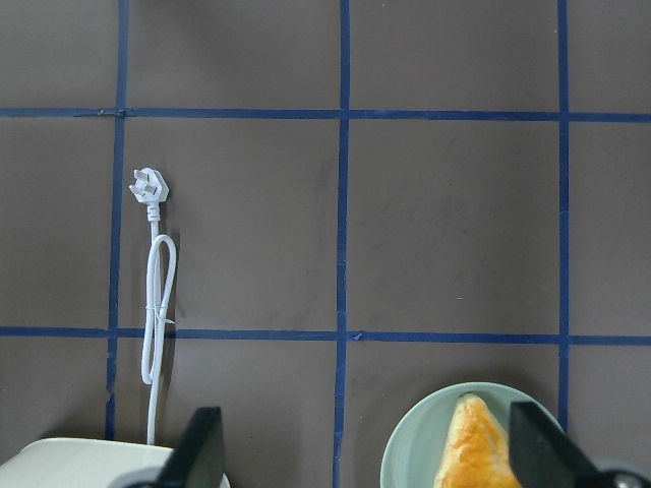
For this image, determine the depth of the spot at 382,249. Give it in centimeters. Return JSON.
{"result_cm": 50.1}
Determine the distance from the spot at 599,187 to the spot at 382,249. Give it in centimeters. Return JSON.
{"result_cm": 24.0}
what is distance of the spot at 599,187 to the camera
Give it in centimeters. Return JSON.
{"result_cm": 50.0}
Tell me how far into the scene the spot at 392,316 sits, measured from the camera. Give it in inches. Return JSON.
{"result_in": 19.7}
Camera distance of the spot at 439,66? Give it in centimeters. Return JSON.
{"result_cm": 50.4}
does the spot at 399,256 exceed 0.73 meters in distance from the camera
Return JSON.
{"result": false}
